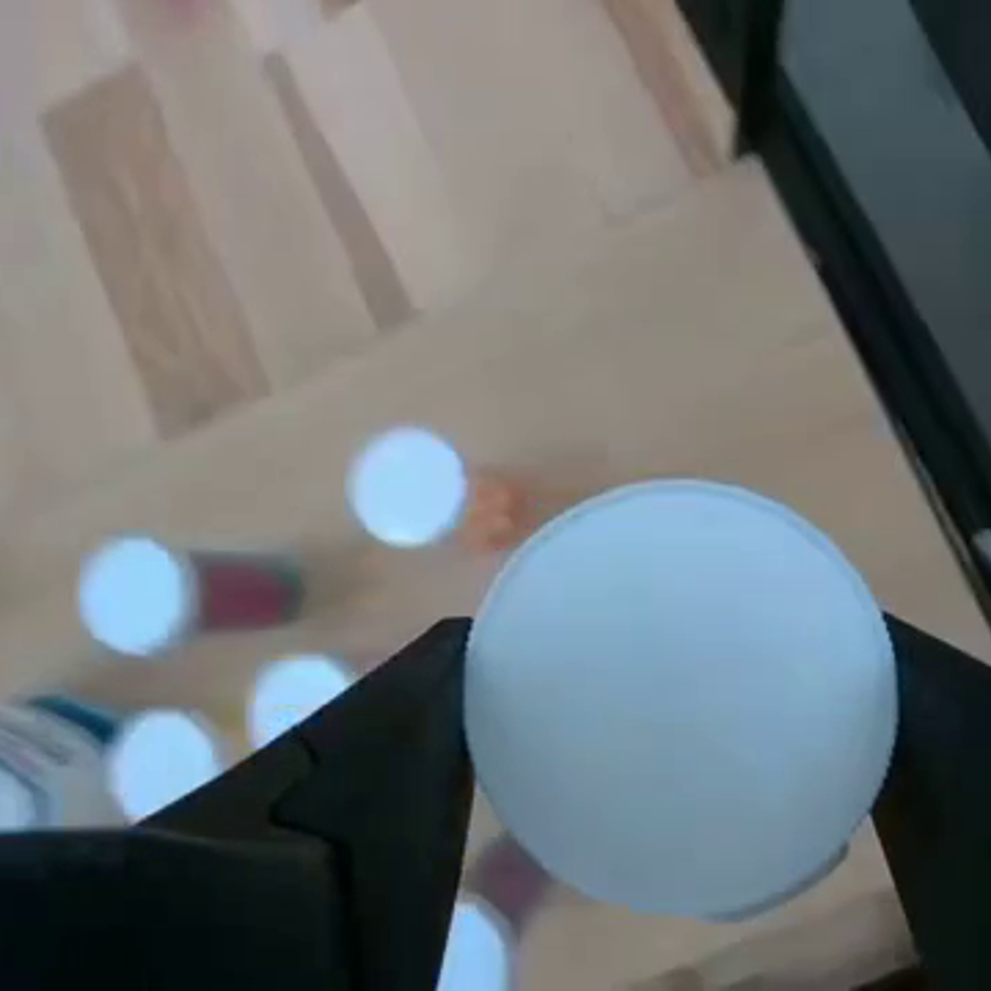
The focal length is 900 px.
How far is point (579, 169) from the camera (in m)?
0.306
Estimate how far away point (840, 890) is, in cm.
23.3
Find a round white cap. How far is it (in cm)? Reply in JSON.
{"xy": [139, 579], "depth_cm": 20.3}
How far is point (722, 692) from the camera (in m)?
0.087
